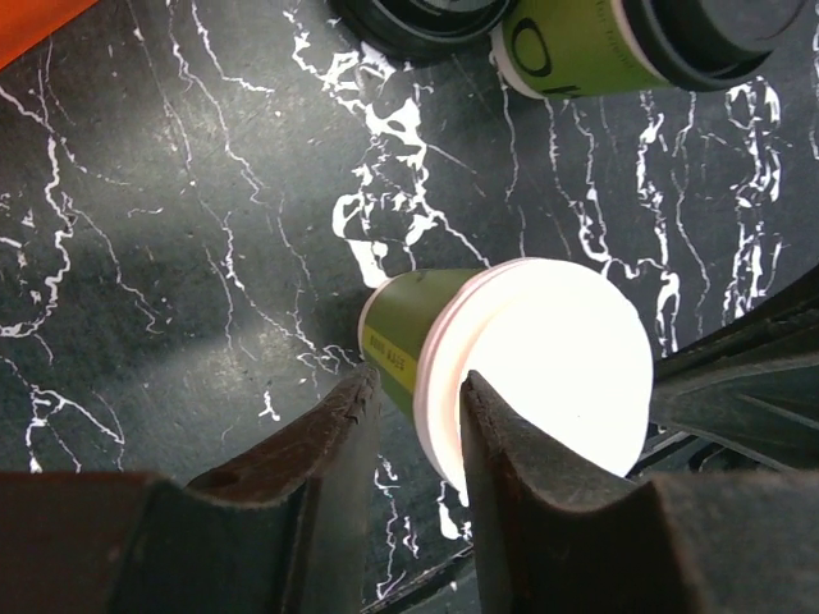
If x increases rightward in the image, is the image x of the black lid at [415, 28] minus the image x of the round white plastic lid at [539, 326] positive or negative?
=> negative
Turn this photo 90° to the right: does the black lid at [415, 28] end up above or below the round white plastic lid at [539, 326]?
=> above
